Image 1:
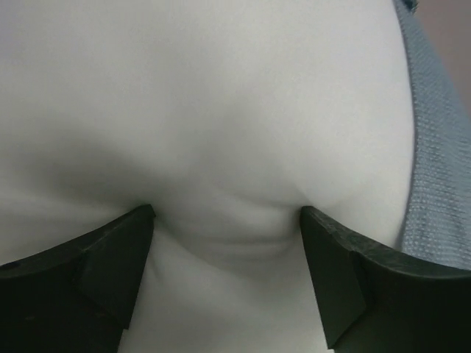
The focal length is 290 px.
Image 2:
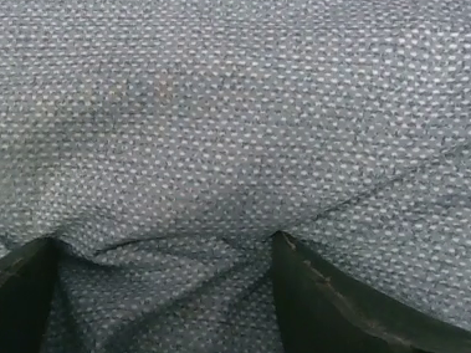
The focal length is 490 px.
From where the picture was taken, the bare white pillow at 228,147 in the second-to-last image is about 129mm away.
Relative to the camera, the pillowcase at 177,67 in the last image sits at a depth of 127mm.
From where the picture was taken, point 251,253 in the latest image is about 137mm away.
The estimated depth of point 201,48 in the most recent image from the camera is 128mm.
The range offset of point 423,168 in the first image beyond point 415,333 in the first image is 101mm.
